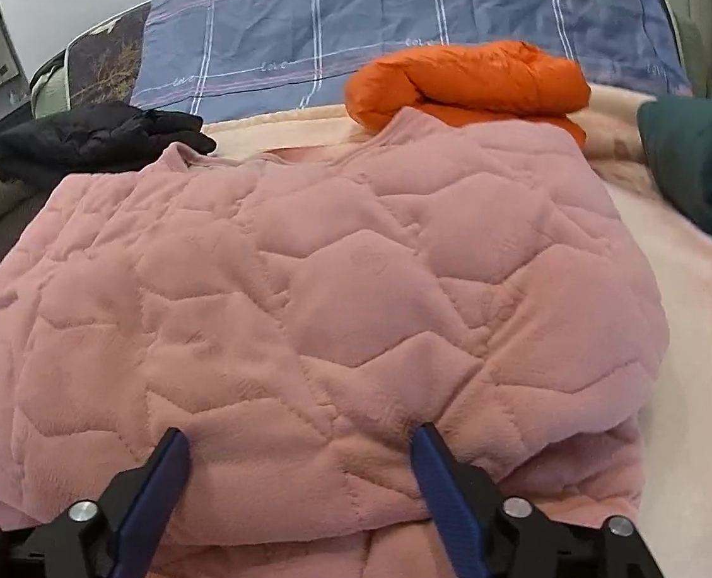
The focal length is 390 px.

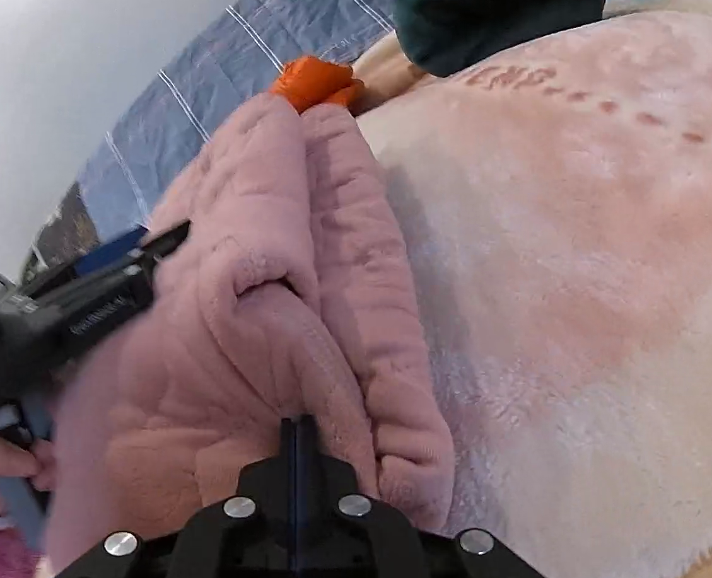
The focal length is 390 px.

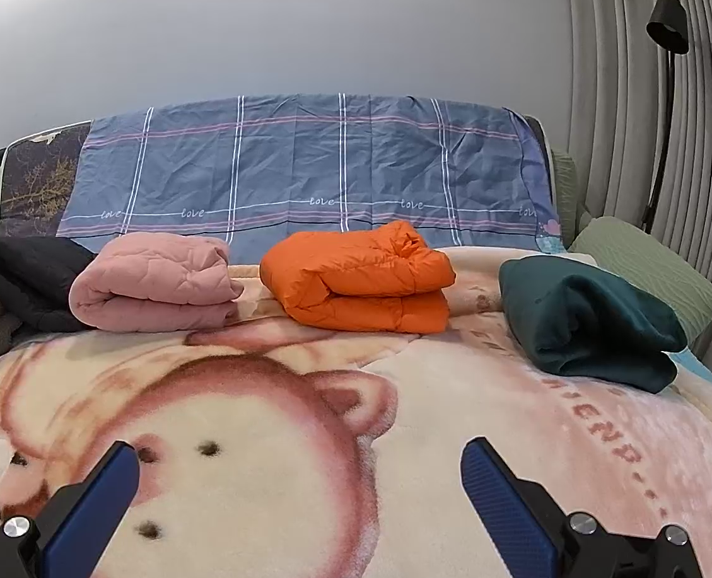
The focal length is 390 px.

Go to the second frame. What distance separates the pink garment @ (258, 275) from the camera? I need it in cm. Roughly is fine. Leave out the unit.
12
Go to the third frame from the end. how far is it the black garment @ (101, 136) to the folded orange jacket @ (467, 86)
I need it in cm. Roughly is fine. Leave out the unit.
40
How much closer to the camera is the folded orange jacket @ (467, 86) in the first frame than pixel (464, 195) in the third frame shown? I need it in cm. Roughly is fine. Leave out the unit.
81
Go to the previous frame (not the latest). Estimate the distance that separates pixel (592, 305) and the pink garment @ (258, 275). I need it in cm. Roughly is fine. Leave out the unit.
11
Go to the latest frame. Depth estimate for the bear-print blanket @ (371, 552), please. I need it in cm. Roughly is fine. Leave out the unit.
21
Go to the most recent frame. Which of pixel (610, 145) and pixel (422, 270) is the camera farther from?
pixel (610, 145)
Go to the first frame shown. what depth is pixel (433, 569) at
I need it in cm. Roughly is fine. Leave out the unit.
9
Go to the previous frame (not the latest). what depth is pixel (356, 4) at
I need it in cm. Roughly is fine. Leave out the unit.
88
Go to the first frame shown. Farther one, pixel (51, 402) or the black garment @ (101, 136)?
black garment @ (101, 136)
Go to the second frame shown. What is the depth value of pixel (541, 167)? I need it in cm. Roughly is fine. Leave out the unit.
16
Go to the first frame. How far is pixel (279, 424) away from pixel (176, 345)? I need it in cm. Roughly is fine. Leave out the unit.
5
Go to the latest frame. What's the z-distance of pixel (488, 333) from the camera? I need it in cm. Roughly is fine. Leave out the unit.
55
